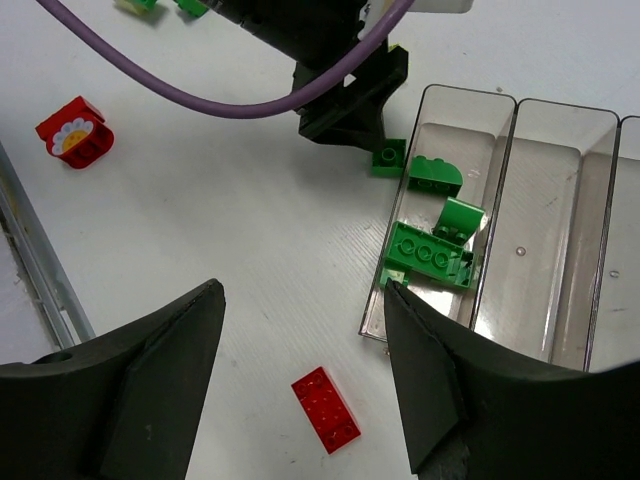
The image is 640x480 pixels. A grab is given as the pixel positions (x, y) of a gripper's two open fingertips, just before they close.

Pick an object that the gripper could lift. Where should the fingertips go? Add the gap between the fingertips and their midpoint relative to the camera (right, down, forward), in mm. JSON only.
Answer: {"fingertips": [[53, 161], [113, 117]], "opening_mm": 86, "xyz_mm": [-276, -124, 452]}

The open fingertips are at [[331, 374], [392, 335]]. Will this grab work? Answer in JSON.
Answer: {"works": false, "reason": "finger_hits_object"}

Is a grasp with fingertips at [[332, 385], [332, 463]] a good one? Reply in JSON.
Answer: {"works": false, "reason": "finger_hits_object"}

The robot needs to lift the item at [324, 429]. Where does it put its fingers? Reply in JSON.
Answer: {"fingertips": [[301, 423], [353, 389]]}

